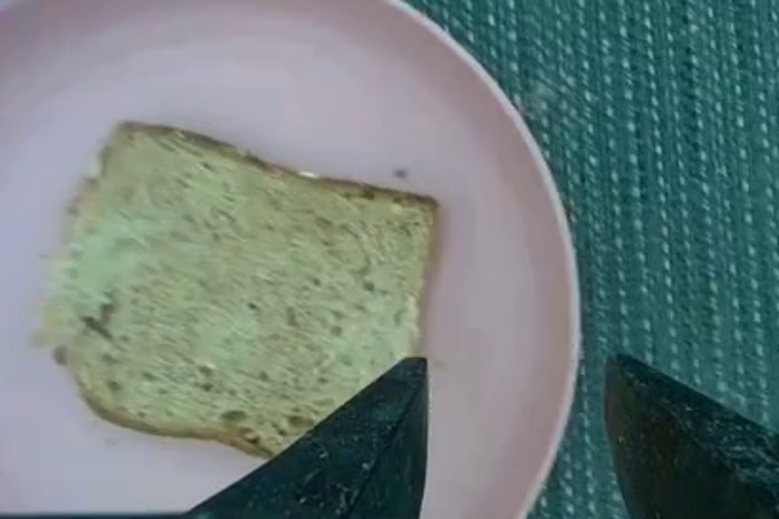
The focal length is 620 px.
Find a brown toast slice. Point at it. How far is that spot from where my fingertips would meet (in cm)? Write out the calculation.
Where the fingertips would meet: pixel (527, 388), depth ≈ 11.0 cm
Brown toast slice: pixel (238, 295), depth ≈ 18.4 cm
Forward = object depth - fingertip depth = 18.4 - 11.0 = 7.4 cm
Right of the fingertips ≈ -8.0 cm
Down from the fingertips ≈ -1.5 cm
Distance = √(forward² + right² + down²) = √(7.4² + (-8.0)² + (-1.5)²) = 11.0 cm
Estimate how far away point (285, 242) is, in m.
0.183
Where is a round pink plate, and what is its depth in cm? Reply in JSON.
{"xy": [504, 181], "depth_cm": 18.2}
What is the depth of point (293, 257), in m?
0.183
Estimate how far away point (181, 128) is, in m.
0.188
